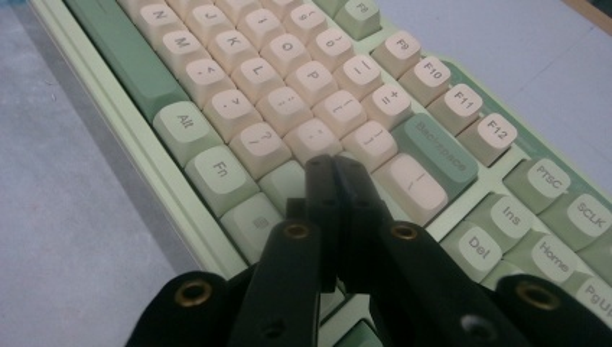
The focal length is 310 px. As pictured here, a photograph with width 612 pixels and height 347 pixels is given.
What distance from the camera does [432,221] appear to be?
0.119 m

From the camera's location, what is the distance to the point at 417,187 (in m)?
0.118

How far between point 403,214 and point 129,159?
0.114 meters

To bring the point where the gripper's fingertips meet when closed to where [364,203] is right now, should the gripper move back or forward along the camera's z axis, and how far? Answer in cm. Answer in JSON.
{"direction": "back", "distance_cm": 3.4}

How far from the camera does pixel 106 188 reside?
12.5 centimetres

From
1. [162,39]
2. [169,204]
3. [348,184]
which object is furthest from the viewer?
[162,39]

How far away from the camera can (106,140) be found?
0.134 m

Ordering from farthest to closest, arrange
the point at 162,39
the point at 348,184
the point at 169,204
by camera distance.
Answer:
the point at 162,39
the point at 169,204
the point at 348,184

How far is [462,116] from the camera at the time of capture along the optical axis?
13.3cm

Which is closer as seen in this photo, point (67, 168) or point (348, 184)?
point (348, 184)

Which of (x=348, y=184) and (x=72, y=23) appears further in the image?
(x=72, y=23)

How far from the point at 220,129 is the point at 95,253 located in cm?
6.4

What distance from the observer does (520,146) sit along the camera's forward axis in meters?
0.141

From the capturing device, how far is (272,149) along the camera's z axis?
0.114 m

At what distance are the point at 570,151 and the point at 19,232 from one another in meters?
0.284

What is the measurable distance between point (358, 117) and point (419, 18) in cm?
15.0

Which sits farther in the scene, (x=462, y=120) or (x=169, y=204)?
(x=462, y=120)

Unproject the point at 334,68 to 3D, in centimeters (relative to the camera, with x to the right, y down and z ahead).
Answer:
(1.3, -4.7, 14.0)

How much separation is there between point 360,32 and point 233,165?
0.311ft

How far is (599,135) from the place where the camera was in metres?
0.208

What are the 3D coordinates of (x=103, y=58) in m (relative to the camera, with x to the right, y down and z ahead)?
(-0.085, -0.048, 0.130)

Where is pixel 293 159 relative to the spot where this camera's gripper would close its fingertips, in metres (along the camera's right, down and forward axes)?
(-0.013, -0.012, 0.007)

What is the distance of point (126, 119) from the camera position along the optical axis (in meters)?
0.118

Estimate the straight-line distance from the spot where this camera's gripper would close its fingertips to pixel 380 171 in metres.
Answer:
0.023

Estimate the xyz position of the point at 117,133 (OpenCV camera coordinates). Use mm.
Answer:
(-71, -15, 118)

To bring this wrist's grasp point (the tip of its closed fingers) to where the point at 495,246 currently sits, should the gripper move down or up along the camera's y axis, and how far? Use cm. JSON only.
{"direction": "down", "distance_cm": 2.0}

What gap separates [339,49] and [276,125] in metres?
0.048
